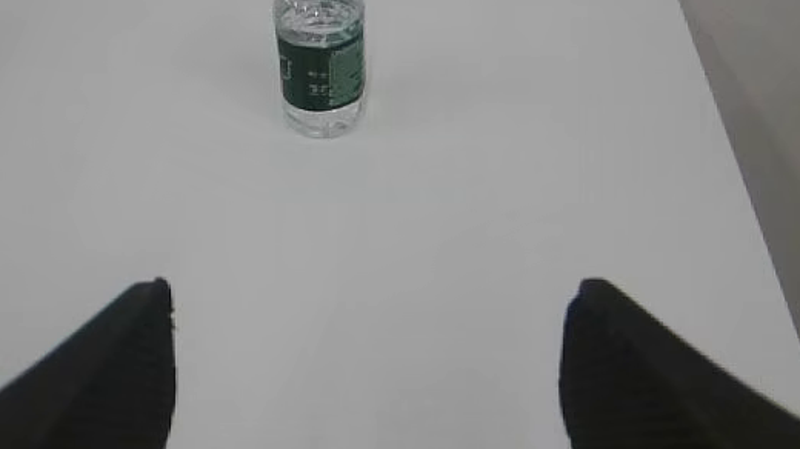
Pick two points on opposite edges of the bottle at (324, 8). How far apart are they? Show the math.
Actual span ≈ 5.8 cm
Edge pixels: (273, 8), (363, 8)
Span in the image = 363 - 273 = 90 px
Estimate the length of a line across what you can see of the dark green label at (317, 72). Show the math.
Actual span ≈ 5.5 cm
Edge pixels: (282, 75), (363, 70)
Span in the image = sqrt((363 - 282)^2 + (75 - 70)^2) = 81 px
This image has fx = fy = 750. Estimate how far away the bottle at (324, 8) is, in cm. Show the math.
Depth = focal length * actual span / span in the image = 750 * 5.8 / 90 = 48.3 cm
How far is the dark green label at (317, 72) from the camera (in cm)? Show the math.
Depth = focal length * actual span / span in the image = 750 * 5.5 / 81 = 50.9 cm
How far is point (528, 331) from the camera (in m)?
0.420
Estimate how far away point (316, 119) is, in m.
0.523
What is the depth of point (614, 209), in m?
0.490
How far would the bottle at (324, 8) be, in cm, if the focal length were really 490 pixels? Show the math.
Depth = focal length * actual span / span in the image = 490 * 5.8 / 90 = 31.6 cm
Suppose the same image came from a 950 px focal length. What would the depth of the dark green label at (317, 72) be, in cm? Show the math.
Depth = focal length * actual span / span in the image = 950 * 5.5 / 81 = 64.5 cm
